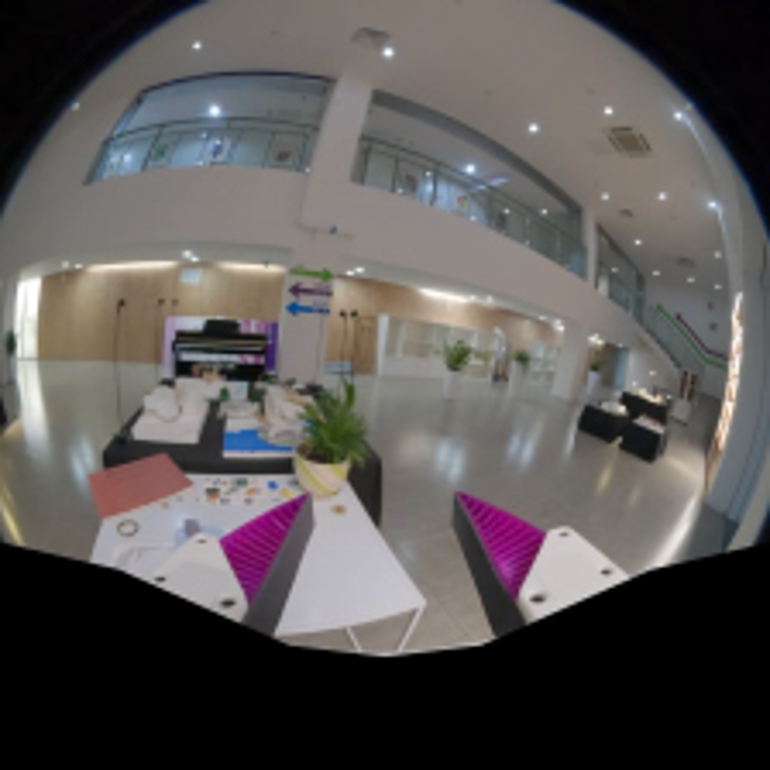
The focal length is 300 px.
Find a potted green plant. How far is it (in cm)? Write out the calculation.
Pixel: (331, 441)
Endpoints: (315, 404), (342, 485)
Size in the image = sqrt((342 - 315)**2 + (485 - 404)**2) = 85 px
Actual size ~ 26.1 cm
Depth = focal length * actual size / size in the image = 300 * 26.1 / 85 = 92.1 cm
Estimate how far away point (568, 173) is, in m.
3.961
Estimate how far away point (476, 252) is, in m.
4.540
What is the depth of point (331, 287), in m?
3.834
